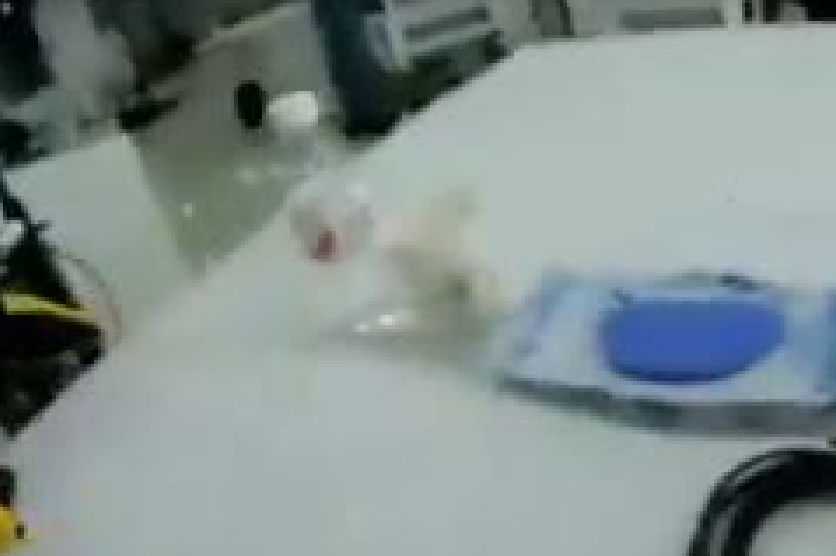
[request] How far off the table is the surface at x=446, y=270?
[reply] 2.3 inches.
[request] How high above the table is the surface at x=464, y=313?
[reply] 0.9 inches.
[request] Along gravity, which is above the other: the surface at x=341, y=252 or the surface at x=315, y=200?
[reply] The surface at x=315, y=200.
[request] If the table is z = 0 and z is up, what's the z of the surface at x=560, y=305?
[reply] 0.6 inches.
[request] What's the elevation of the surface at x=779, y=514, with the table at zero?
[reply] 0.0 inches.
